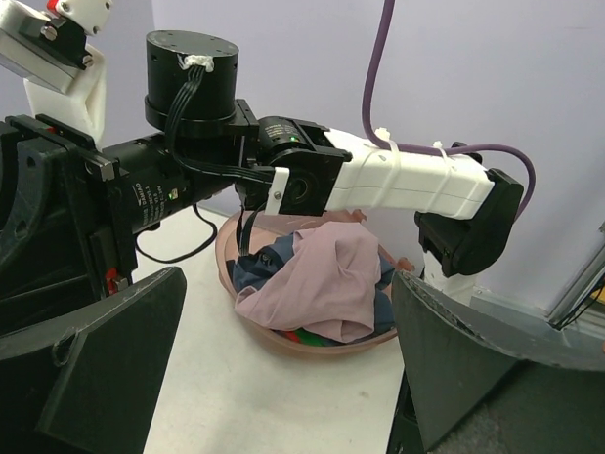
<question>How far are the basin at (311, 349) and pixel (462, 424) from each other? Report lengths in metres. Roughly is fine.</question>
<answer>0.55 metres</answer>
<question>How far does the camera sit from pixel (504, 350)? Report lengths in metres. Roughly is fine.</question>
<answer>0.07 metres</answer>
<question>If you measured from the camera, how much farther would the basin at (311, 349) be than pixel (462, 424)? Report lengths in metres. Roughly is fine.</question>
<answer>0.53 metres</answer>
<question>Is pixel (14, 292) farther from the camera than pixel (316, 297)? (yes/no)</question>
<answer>no</answer>
